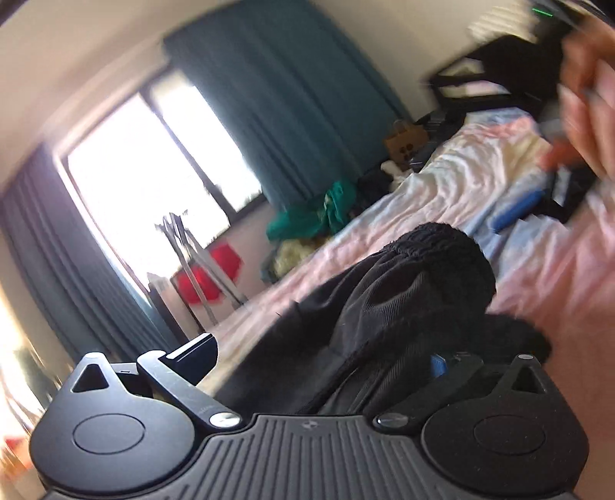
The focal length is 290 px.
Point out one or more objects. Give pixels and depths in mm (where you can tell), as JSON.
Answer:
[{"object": "black ribbed garment", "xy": [396, 307]}, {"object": "brown paper bag", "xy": [404, 142], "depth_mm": 1759}, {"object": "black shelf", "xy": [491, 77]}, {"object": "bright window", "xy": [146, 184]}]

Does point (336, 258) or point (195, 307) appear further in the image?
point (195, 307)

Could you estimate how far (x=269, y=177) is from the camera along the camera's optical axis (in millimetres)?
1835

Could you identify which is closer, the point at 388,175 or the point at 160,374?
the point at 160,374

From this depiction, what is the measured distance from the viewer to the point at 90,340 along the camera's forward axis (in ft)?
5.26

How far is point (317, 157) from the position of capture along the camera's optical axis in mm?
1902

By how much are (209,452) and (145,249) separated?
7.313ft

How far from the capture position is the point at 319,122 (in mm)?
1880

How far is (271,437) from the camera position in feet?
0.18

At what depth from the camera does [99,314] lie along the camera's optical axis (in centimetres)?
162.0

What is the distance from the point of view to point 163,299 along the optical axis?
108.3 centimetres

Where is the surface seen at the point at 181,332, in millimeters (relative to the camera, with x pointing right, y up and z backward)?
(-529, -266, -1089)

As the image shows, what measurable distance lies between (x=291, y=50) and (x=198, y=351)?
7.794 ft

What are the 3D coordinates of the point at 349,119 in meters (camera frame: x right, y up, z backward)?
(0.306, 1.108, -1.934)

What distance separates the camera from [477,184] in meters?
0.50

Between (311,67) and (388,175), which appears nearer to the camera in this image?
(388,175)

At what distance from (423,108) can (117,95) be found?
8.084 feet

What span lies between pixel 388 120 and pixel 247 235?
55.95 inches
